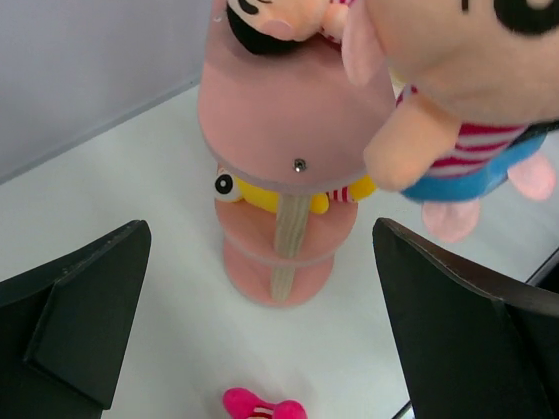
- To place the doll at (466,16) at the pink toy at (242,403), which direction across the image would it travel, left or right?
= left
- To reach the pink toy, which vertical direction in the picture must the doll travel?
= down
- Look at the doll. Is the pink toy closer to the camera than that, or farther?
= farther
